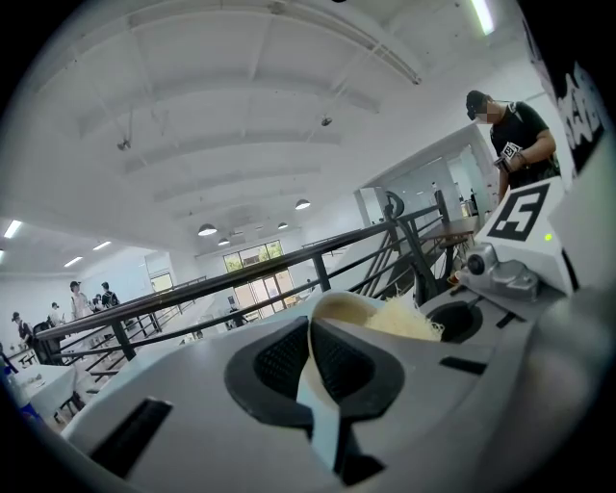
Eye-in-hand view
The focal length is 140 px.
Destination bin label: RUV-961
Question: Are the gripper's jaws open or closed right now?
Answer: Closed around something

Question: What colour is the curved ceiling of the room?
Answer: White

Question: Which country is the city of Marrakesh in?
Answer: Marrakesh is in Morocco.

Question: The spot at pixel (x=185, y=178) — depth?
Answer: 300 centimeters, roughly.

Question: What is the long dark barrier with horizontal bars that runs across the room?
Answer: It is a metal railing.

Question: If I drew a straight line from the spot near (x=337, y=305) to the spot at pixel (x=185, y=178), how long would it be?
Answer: Best guess: 473 centimeters.

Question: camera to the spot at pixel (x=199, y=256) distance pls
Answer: 570 centimeters or so.

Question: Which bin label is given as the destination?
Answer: The destination bin label is RUV-961.

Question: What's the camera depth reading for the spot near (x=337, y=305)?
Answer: 14 centimeters or so.

